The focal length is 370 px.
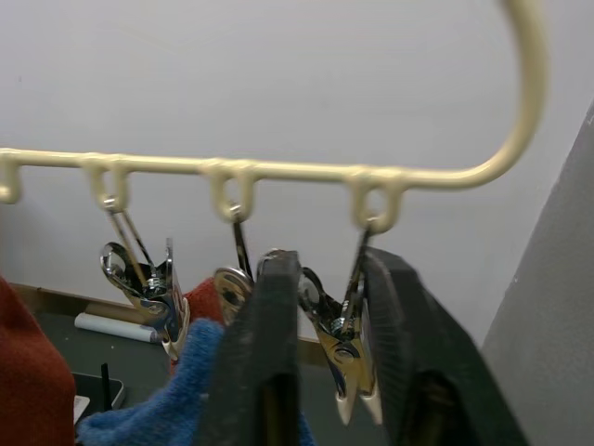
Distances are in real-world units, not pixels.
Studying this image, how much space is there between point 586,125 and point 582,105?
5.2 centimetres

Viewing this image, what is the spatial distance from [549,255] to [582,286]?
9.5 centimetres

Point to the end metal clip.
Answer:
(339, 349)

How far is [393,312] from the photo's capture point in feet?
0.242

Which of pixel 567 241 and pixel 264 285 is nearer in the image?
pixel 264 285

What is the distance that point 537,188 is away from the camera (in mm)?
785

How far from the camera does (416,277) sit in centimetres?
8.2

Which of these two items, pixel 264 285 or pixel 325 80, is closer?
pixel 264 285

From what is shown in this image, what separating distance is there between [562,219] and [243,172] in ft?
2.637

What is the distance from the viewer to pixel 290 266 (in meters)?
0.088

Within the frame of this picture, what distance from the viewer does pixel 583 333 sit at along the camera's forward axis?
0.654 meters

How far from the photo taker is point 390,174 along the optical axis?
111 mm

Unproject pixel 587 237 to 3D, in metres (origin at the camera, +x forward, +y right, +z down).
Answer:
(0.652, 0.532, 0.030)

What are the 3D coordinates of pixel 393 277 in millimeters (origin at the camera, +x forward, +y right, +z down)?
(82, 22, 13)

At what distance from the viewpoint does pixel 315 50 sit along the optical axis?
718mm

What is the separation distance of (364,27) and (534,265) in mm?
616

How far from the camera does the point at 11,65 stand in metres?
0.802
